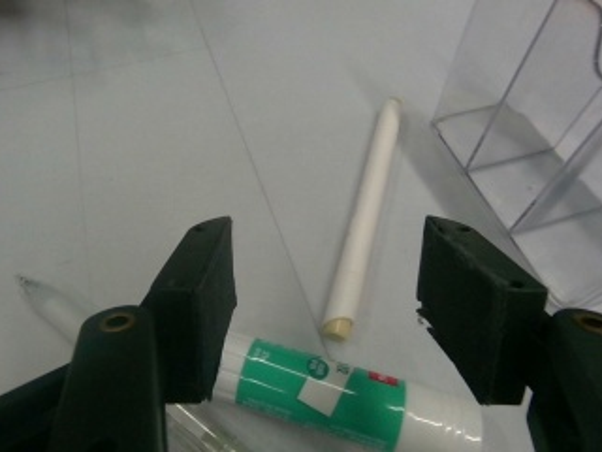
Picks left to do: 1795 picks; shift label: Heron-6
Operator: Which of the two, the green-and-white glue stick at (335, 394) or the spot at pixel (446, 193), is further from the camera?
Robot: The spot at pixel (446, 193)
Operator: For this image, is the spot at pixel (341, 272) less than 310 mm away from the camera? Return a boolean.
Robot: True
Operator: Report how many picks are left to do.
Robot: 1795 picks.
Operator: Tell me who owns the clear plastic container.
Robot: Can't tell from the photo.
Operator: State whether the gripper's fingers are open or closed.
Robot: Open.
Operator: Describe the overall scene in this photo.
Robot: A dark two-fingered gripper reaches over a pale surface marked with faint lines. A thin white stick, a green-and-white tube and a clear pen-like object lie on the surface. Part of a clear plastic container with dividers is visible at the upper right.
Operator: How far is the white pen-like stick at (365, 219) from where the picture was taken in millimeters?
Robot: 197 mm
